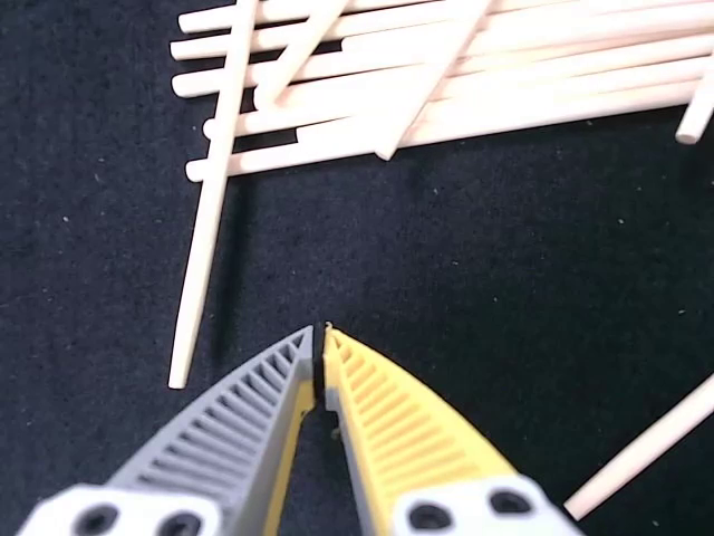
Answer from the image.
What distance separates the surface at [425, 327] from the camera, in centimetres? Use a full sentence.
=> Seen from the camera, the surface at [425, 327] lies at a depth of 13.4 centimetres.
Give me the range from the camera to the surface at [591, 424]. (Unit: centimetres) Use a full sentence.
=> The surface at [591, 424] lies at roughly 12.9 centimetres from the camera.
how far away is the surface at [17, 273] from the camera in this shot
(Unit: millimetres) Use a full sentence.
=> The distance between the lens and the surface at [17, 273] is 143 millimetres.
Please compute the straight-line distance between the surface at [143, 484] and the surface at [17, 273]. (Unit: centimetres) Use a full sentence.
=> The segment joining the surface at [143, 484] and the surface at [17, 273] has a length of 9.4 centimetres.
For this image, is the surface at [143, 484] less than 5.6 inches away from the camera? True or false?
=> true
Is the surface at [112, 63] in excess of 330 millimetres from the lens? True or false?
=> false
